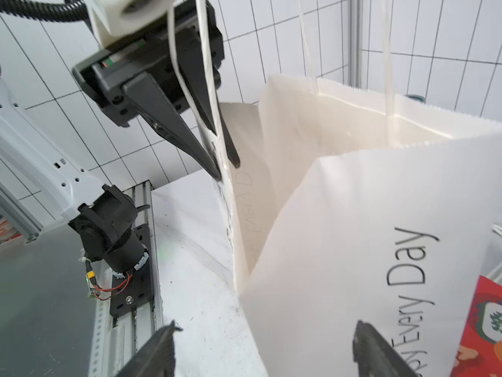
how much left or right till im lined up with the bag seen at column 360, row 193
Report lengths in inches.
Answer: It comes to 1.5 inches right.
How far does the camera sit from the bag (inches)?
Answer: It's 3.9 inches away.
